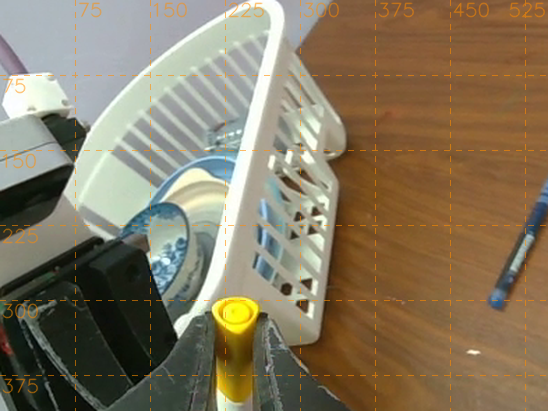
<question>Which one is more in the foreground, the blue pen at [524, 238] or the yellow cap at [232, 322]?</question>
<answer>yellow cap</answer>
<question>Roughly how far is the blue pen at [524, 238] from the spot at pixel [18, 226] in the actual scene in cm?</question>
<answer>34.4</answer>
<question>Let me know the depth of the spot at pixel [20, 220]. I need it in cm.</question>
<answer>18.9</answer>
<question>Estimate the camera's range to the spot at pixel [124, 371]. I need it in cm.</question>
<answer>22.0</answer>
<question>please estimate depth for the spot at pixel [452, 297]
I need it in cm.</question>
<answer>41.9</answer>
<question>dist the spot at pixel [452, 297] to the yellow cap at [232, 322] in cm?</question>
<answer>32.3</answer>
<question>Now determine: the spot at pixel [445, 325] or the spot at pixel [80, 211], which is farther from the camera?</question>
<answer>spot at pixel [80, 211]</answer>
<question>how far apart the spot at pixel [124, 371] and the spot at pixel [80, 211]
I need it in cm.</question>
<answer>45.4</answer>
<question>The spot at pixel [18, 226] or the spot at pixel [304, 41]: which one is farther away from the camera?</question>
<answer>spot at pixel [304, 41]</answer>
